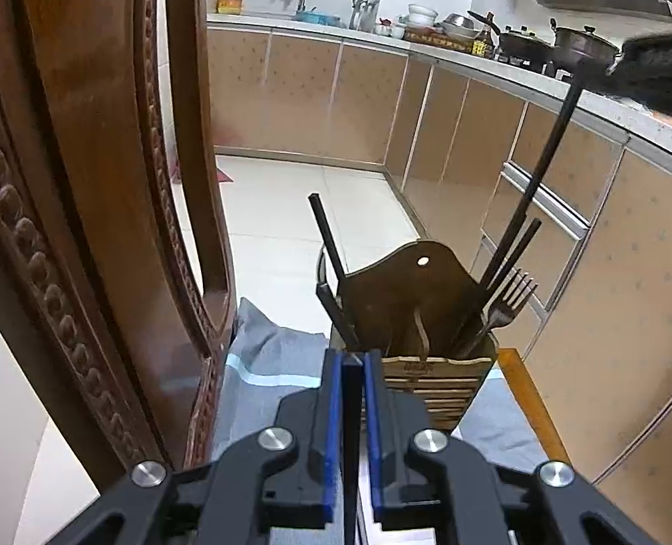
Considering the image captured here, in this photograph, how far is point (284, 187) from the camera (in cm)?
196.0

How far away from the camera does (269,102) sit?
6.708 ft

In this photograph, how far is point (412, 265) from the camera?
353 millimetres

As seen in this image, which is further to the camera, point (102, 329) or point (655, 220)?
point (655, 220)

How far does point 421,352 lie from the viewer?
33.1 cm

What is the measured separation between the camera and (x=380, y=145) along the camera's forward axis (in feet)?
7.375

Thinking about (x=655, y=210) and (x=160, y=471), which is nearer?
(x=160, y=471)

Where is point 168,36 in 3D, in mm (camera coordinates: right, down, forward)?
(-139, -190, 273)

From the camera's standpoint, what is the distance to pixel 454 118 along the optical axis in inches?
56.38

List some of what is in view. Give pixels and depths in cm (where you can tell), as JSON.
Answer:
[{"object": "fork", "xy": [512, 294]}, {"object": "chopsticks", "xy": [535, 179]}, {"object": "cloth", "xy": [271, 359], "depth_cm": 47.3}, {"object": "utensil holder", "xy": [436, 373], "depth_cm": 34.2}]

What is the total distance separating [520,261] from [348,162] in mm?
1488

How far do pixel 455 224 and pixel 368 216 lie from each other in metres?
0.522

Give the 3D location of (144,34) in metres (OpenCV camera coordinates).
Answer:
(-0.114, -0.137, 0.190)

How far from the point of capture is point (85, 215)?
15.3 centimetres

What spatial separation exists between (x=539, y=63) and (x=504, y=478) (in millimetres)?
1713

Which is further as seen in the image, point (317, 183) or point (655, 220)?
point (317, 183)

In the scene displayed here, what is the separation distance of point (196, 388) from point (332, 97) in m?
2.045

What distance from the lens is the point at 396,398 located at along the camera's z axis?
3.82 inches
